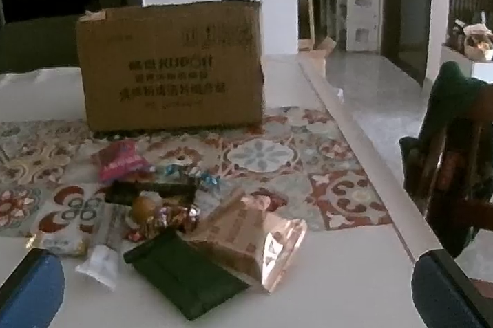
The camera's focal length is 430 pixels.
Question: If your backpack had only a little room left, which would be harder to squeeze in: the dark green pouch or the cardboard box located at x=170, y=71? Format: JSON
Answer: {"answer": "the cardboard box"}

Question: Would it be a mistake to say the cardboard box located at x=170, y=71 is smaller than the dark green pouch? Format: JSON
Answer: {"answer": "yes"}

